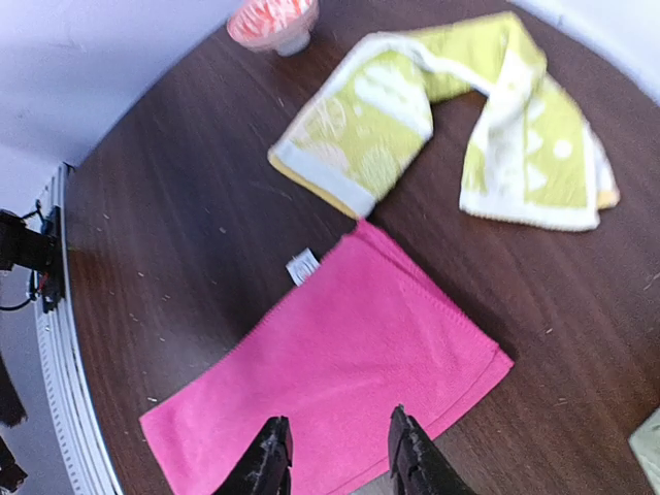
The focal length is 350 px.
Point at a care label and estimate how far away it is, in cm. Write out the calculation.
Pixel: (303, 265)
Edges: (291, 276), (314, 258)
Size in pixels = √((314 - 291)² + (276 - 258)²) = 29 px
True size ≈ 2.5 cm
Distance from the camera = focal length × true size / size in pixels = 350 × 2.5 / 29 = 30.2 cm
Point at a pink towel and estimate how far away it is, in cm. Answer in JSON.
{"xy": [367, 339], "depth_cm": 23.9}
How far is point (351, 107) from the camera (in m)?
0.308
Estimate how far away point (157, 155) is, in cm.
41.5
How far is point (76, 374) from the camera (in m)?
0.362
